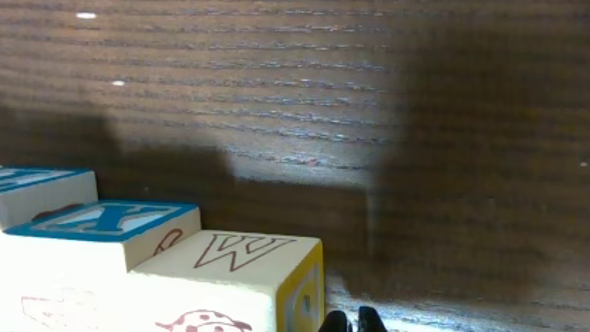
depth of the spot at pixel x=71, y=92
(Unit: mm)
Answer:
Depth: 122 millimeters.
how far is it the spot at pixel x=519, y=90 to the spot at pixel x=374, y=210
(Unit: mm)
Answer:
They're about 39 millimeters apart.
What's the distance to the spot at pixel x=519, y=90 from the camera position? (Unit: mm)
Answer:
Somewhere near 87 millimeters.
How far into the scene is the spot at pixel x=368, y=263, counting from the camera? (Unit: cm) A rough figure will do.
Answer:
The camera is 10 centimeters from the spot at pixel x=368, y=263.
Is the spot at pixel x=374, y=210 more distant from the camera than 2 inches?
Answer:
Yes
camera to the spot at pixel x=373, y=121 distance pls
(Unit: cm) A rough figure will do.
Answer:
Somewhere near 10 centimeters.
